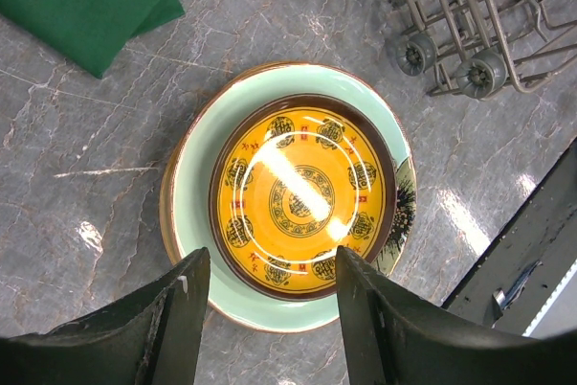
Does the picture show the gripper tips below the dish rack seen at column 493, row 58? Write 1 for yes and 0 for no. 1
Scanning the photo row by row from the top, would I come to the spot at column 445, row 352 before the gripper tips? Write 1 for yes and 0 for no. 0
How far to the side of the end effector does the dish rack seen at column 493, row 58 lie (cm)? 15.0 centimeters to the right
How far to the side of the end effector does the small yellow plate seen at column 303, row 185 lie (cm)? 2.3 centimeters to the right
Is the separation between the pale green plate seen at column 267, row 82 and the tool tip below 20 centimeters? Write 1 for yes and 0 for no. 1
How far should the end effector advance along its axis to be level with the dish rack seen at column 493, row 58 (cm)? Roughly 15.9 centimeters
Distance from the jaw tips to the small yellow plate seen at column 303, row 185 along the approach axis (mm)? Roughly 114 millimeters
